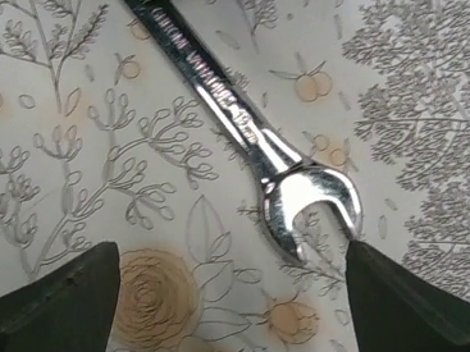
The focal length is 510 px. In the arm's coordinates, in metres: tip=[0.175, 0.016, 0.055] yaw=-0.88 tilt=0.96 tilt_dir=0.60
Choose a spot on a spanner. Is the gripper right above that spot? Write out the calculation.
Spanner: at (291, 179)
Where the gripper would land: (218, 248)
Error right in the image ≈ 0.029 m
Error up in the image ≈ 0.027 m
Image right, in the arm's axes = (cos(yaw), sin(yaw)) = (cos(-0.88), sin(-0.88)) = (0.637, -0.771)
Image up, in the arm's axes = (-sin(yaw), cos(yaw)) = (0.771, 0.637)
Move = error right × image right + error up × image up = 0.029 × (0.637, -0.771) + 0.027 × (0.771, 0.637) = (0.039, -0.005) m
New position = tip + move = (0.175, 0.016) + (0.039, -0.005) = (0.214, 0.011) m
Length of the move = √(0.039² + (-0.005)²) = 0.039 m
Lined up (within 0.02 m)? 0.039 ≥ 0.02, so no
